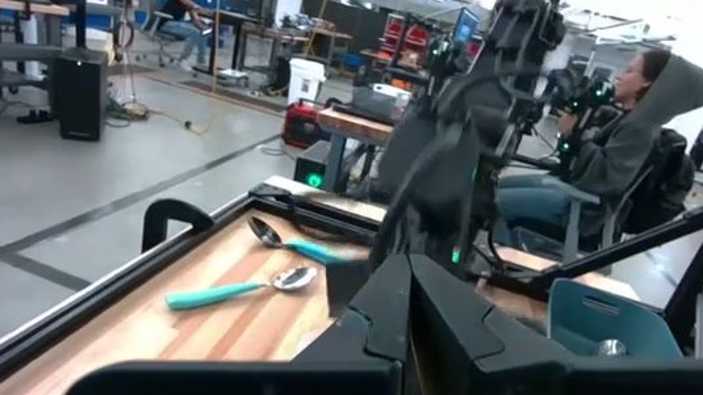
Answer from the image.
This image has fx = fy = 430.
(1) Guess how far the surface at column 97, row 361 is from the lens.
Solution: Depth: 402 mm.
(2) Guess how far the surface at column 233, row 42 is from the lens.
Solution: Depth: 5326 mm.
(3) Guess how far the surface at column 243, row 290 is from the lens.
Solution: Depth: 535 mm.
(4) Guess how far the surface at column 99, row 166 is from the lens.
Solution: Depth: 2861 mm.
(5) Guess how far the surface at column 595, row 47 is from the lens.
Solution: Depth: 4506 mm.
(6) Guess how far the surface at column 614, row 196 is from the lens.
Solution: Depth: 1656 mm.
